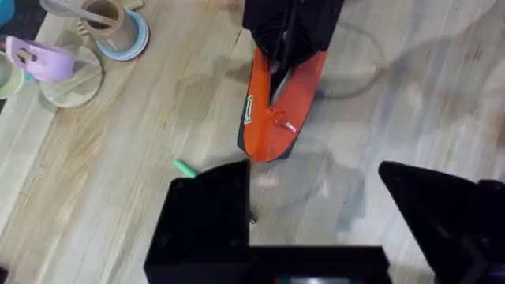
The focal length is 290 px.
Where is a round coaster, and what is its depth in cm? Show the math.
Position in the image: (71, 93)
Endpoints: (56, 105), (93, 53)
Apparent span = sqrt((93 - 56)^2 + (105 - 53)^2) = 64 px
True span ≈ 9.8 cm
Depth = focal length * true span / apparent span = 290 * 9.8 / 64 = 44.4 cm
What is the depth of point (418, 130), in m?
0.404
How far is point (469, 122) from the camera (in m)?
0.400
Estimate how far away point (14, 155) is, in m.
0.445
